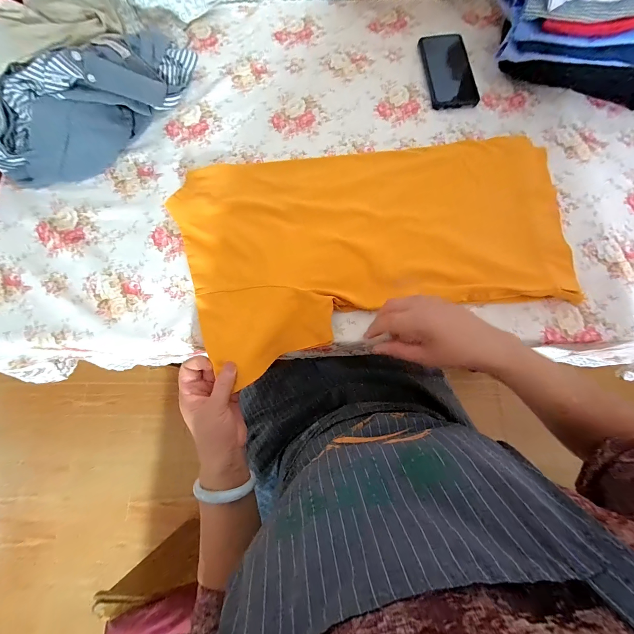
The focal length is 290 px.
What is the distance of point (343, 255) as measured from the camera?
412 millimetres

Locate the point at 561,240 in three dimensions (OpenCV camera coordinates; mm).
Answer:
(356, -112, 419)

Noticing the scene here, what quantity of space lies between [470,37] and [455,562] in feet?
2.513

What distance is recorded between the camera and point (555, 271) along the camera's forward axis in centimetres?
40.3

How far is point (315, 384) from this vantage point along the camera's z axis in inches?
24.21

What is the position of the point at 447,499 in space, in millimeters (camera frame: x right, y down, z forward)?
(105, 148, 233)

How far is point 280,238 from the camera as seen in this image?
1.375 feet

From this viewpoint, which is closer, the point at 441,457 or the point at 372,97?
the point at 441,457

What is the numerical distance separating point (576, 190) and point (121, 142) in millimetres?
735

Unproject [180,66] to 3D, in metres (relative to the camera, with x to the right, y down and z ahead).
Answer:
(-0.238, -0.437, 0.501)

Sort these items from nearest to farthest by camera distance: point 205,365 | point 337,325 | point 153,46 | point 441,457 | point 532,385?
point 441,457, point 532,385, point 205,365, point 337,325, point 153,46

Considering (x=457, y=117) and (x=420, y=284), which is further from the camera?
(x=457, y=117)

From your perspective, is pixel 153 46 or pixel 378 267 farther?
pixel 153 46

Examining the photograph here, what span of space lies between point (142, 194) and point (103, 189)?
65 millimetres

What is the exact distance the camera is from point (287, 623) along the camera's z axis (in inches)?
7.17

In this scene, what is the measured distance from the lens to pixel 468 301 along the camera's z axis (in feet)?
1.322

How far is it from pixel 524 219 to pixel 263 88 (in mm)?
485

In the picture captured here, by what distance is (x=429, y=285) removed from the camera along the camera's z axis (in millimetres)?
408

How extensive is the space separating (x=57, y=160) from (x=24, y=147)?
0.177 feet

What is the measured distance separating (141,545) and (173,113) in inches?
51.99

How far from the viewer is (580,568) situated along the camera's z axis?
162 millimetres

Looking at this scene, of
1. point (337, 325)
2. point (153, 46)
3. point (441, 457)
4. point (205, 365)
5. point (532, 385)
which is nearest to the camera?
point (441, 457)

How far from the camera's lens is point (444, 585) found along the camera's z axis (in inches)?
6.66
